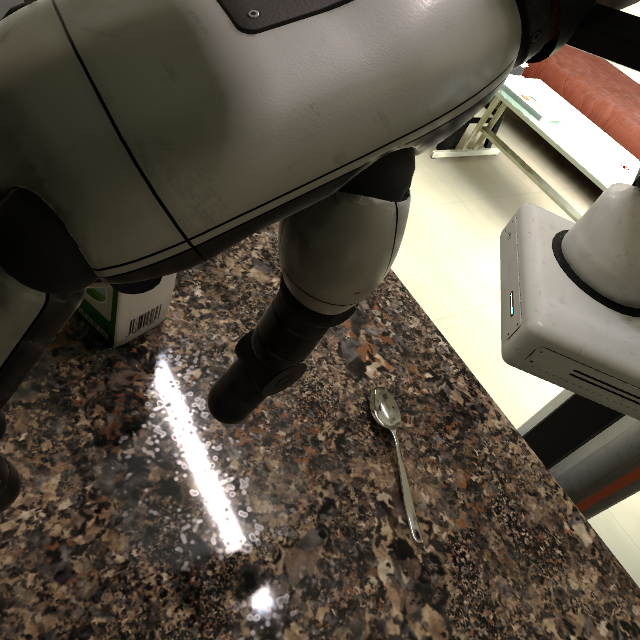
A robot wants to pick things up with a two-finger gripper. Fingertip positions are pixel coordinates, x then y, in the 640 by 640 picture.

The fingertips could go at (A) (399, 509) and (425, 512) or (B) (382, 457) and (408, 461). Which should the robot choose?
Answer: B

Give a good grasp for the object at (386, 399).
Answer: [[376, 446], [405, 449]]

